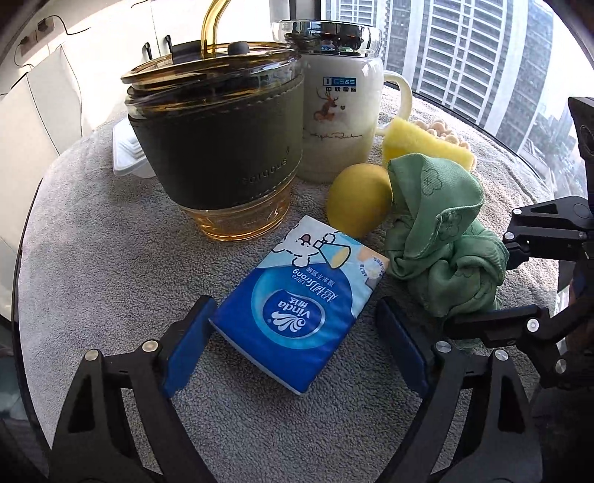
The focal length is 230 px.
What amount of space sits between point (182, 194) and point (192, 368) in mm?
78

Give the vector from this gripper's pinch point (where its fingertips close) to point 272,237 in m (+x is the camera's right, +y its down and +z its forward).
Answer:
(-0.014, -0.035, 0.014)

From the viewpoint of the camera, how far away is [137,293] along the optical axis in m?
0.121

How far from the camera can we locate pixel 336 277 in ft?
0.323

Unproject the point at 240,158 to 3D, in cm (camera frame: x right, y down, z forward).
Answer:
(-2.2, -3.2, 8.7)

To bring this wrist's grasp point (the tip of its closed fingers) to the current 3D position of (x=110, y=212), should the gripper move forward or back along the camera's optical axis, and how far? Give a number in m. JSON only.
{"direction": "forward", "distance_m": 0.033}

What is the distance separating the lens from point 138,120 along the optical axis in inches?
2.58

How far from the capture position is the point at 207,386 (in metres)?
0.092

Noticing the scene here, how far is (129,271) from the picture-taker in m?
0.129

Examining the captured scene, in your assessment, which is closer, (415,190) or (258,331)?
(258,331)

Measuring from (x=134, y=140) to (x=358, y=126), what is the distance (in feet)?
0.969

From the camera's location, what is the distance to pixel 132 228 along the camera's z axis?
151mm

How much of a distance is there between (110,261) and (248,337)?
0.443 ft

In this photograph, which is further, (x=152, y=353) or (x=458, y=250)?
(x=458, y=250)

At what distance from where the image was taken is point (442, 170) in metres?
0.097

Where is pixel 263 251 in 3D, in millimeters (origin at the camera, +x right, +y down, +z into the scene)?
(-19, 8, 138)

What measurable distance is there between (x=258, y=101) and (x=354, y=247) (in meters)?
0.077

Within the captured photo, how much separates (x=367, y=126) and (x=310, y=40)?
0.072 m

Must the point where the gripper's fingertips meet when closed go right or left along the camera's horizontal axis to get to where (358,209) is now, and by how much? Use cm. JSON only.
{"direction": "right", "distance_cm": 3.4}

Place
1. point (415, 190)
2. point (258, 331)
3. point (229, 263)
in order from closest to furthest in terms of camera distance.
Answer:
1. point (258, 331)
2. point (415, 190)
3. point (229, 263)

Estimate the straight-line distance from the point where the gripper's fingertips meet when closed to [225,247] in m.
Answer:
0.053

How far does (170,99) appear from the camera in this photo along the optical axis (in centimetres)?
5.9

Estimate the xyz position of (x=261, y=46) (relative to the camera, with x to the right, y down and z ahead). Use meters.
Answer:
(-0.019, -0.107, 0.094)

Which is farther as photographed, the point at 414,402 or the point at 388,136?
the point at 388,136

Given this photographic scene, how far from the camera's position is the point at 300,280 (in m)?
0.098

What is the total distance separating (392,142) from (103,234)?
244 millimetres

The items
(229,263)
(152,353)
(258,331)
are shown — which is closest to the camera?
(152,353)
